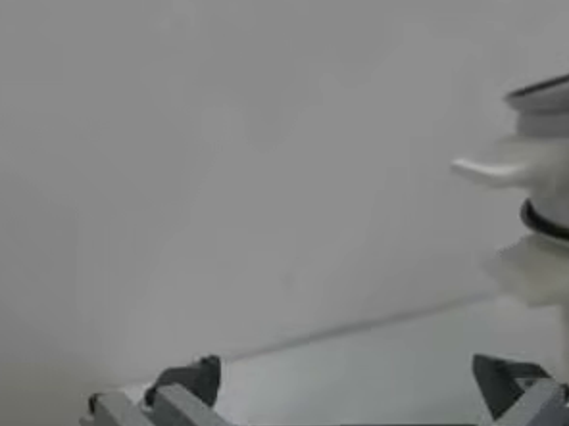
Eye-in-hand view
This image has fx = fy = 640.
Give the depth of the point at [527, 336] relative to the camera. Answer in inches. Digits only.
21.6

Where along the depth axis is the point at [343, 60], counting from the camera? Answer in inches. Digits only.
25.2

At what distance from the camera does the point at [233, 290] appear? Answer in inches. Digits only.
26.9

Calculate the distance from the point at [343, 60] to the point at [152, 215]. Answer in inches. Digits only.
10.0

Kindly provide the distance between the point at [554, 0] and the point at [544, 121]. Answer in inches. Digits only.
15.7

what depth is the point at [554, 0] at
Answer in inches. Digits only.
24.7

